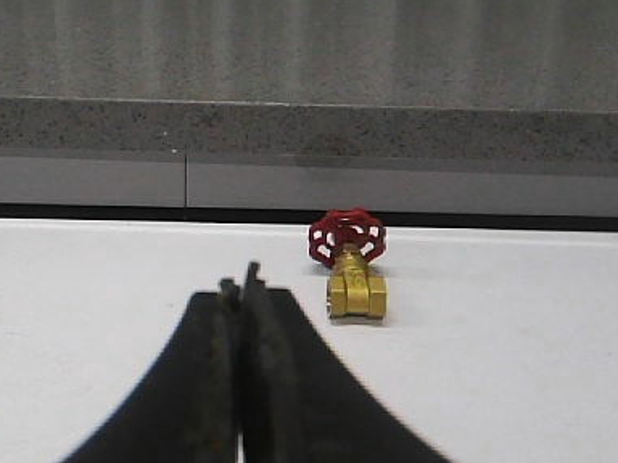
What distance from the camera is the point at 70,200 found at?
58.9 cm

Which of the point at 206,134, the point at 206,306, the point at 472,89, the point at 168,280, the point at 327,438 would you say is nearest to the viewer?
the point at 327,438

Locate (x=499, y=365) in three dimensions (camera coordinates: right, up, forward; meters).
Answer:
(0.105, -0.074, 0.463)

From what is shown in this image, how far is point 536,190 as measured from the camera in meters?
0.606

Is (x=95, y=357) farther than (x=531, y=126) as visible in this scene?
No

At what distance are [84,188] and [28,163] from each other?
4.5 cm

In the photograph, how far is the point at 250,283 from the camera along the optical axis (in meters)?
0.125

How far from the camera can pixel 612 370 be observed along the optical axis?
18.29 inches

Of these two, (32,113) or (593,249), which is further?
(593,249)

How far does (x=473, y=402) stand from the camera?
432 millimetres

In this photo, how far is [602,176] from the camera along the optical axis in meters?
0.601

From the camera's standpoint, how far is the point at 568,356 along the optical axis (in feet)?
1.556

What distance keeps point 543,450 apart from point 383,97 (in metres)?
0.270

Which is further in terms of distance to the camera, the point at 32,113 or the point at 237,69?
the point at 237,69

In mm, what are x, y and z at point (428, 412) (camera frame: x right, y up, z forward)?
(60, -92, 423)

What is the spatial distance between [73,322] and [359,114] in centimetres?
24.0

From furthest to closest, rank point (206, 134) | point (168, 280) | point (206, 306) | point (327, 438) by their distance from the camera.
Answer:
point (206, 134) > point (168, 280) > point (206, 306) > point (327, 438)

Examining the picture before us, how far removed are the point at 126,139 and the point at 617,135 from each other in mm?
346

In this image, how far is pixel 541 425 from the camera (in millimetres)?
420

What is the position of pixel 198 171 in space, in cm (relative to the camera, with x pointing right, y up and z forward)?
(-8.2, 4.5, 58.0)

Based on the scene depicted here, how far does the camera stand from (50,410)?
15.84 inches

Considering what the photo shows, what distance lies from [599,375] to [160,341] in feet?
0.802

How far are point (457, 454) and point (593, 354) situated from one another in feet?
0.411
